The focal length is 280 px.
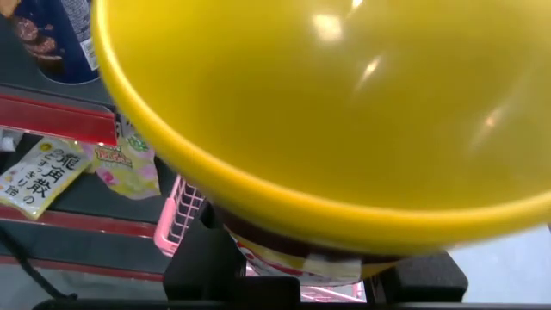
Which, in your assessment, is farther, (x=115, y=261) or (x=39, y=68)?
(x=115, y=261)

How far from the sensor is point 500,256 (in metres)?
1.388

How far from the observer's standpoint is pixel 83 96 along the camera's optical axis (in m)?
0.283

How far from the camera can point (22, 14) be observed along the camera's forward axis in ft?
0.725

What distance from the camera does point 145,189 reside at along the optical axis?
2.031 feet

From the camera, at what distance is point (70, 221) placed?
0.618 metres

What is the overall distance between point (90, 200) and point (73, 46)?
480mm

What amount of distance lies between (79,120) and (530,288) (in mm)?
1827

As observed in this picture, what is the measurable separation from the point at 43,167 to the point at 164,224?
15.36 inches

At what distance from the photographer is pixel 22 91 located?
272 mm

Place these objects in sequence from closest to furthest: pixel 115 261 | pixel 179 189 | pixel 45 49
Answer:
pixel 45 49
pixel 179 189
pixel 115 261

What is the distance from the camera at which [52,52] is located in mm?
252

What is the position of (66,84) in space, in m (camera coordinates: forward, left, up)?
(0.286, 0.211, 0.072)

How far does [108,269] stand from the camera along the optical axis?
36.22 inches

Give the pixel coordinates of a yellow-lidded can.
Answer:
(327, 102)

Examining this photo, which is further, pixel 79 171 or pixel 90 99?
pixel 79 171

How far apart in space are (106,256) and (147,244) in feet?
0.413

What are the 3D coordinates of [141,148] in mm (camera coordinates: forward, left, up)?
(526, 249, 15)
